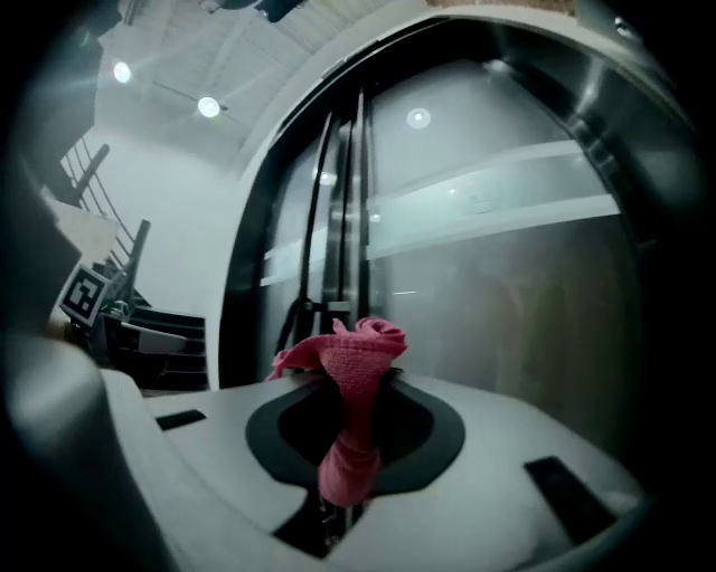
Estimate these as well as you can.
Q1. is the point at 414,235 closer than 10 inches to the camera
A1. Nope

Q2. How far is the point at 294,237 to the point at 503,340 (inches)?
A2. Approximately 37 inches

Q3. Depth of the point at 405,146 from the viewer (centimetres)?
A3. Approximately 54 centimetres

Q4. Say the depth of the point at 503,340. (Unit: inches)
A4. Approximately 11 inches

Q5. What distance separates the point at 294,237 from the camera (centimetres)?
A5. Approximately 86 centimetres

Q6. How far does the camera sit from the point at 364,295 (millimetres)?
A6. Approximately 496 millimetres

